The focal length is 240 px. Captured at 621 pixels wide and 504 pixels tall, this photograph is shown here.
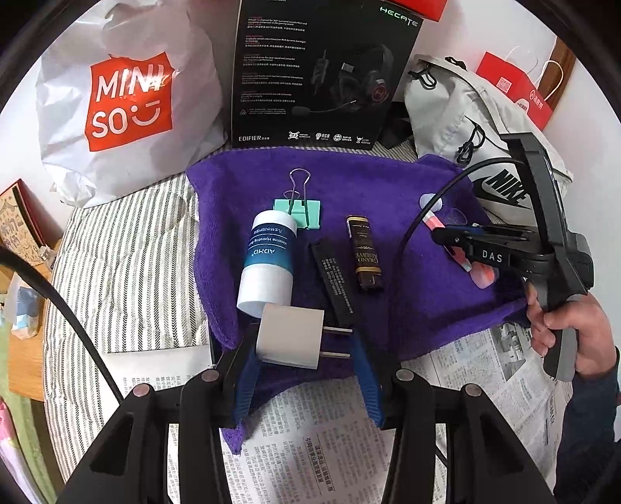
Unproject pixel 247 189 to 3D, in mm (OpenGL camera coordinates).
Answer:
(-57, 78, -216)

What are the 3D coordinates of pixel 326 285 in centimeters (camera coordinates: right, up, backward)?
(1.5, -1.2, -17.8)

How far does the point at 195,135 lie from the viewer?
8.05 inches

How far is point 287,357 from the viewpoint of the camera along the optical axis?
0.324 feet

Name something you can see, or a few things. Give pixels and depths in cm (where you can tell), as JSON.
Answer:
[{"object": "striped sheet", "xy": [124, 271], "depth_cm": 16.8}, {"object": "wooden table", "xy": [27, 367]}, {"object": "purple towel", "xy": [388, 202], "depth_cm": 25.8}, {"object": "white Miniso bag", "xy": [128, 97]}, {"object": "black strip", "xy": [334, 279], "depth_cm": 18.1}, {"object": "black headset box", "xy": [318, 70], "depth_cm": 19.9}]

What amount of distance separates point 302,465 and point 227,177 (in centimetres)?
24.3

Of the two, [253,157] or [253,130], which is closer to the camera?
[253,157]

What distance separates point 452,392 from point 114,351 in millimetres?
216

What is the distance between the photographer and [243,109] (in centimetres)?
22.4

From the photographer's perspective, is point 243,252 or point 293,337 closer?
point 293,337

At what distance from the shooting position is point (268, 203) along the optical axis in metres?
0.22

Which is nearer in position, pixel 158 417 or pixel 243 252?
pixel 158 417

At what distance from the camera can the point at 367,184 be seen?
26.0 centimetres

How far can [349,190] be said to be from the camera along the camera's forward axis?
9.98 inches

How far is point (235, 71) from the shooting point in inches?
7.03

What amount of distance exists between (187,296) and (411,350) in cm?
18.5

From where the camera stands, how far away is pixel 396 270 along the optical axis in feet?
0.69
